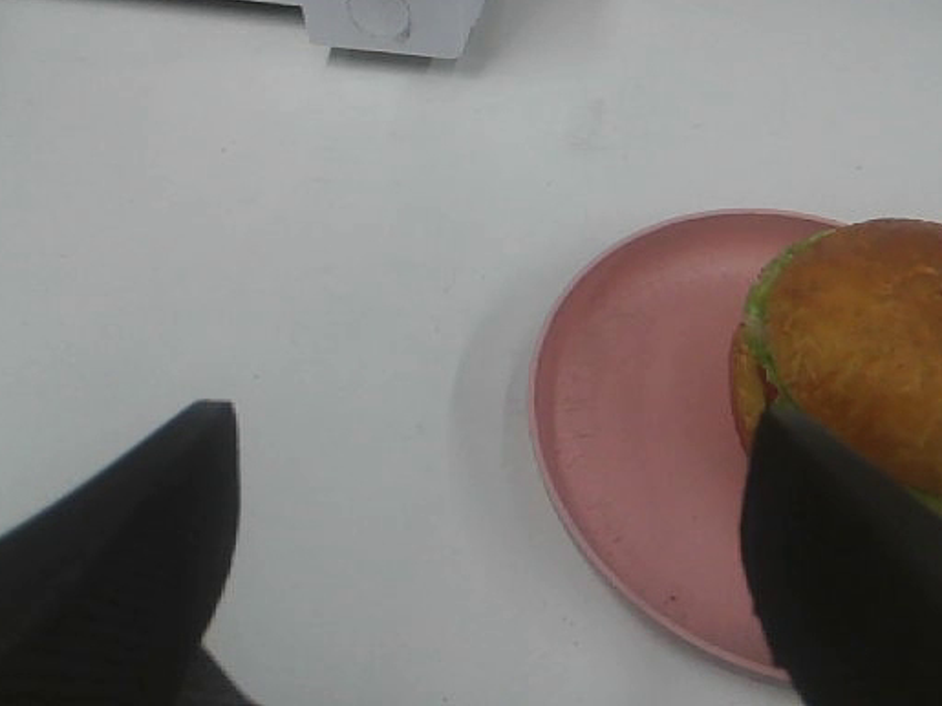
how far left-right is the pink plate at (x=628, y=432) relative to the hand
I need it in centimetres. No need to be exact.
Maybe 6 cm to the right.
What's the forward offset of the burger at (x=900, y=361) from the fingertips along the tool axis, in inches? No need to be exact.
About 6 in.
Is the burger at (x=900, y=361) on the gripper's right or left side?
right
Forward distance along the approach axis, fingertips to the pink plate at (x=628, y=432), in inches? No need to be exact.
9 in forward.
